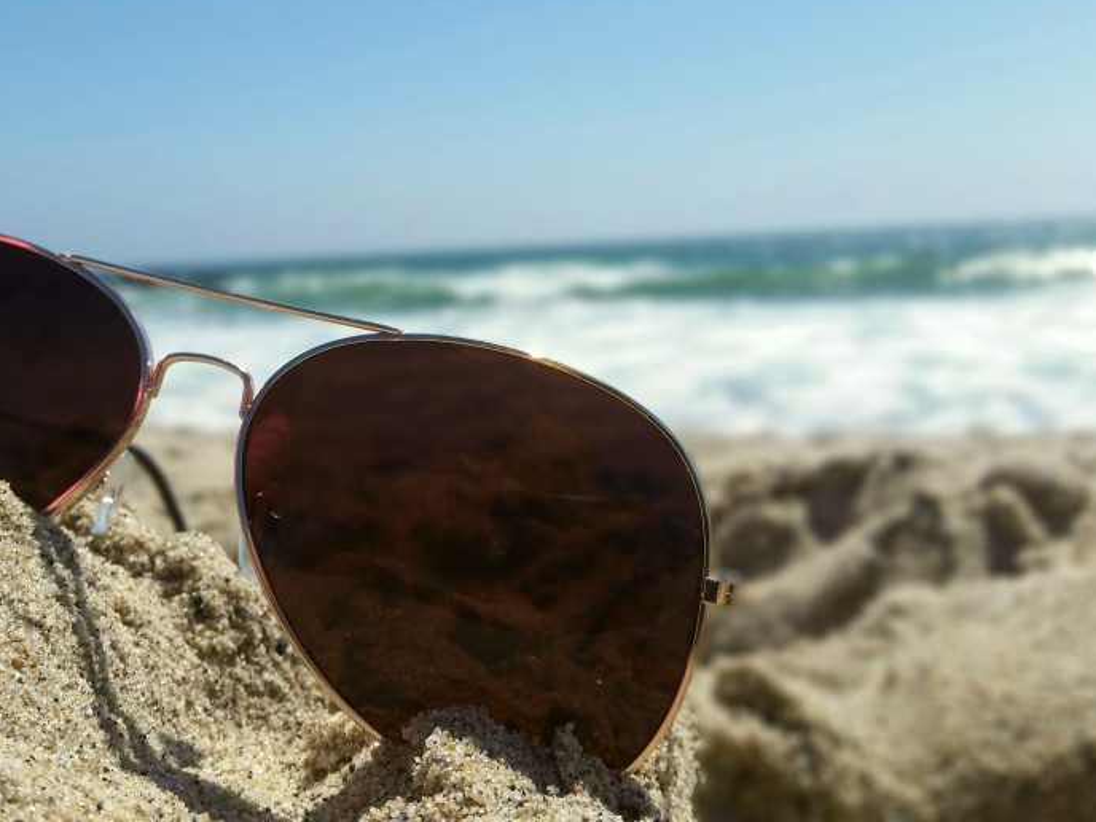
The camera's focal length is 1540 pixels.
Estimate depth: the sunglasses seen at column 333, row 475.
A: 19.6 centimeters B: 41.3 centimeters C: 28.5 centimeters D: 13.5 centimeters
A
The nose bridge: more than 32 centimeters from the lens or not?
A: No B: Yes
A
What's the length of the vector from the nose bridge seen at column 207, row 362 to the sunglasses seen at column 333, row 475?
A: 0.9 centimeters B: 1.5 centimeters C: 4.4 centimeters D: 2.6 centimeters
D
What's the depth to the surface at column 352, row 508?
A: 28.2 centimeters B: 59.5 centimeters C: 41.0 centimeters D: 19.4 centimeters
D
Tell me the distance between the camera and the gold metal frame seen at column 249, row 407.
A: 39.2 centimeters B: 76.3 centimeters C: 20.1 centimeters
C
How much distance separates the camera from the surface at column 540, row 467?
A: 9.8 centimeters B: 18.8 centimeters
B
what is distance of the lens rim seen at column 513, row 354 to the camera
A: 18.9 centimeters B: 36.7 centimeters
A
Need depth of the surface at column 220, row 692 from the camera.
A: 20.0 centimeters B: 65.2 centimeters C: 36.1 centimeters
A
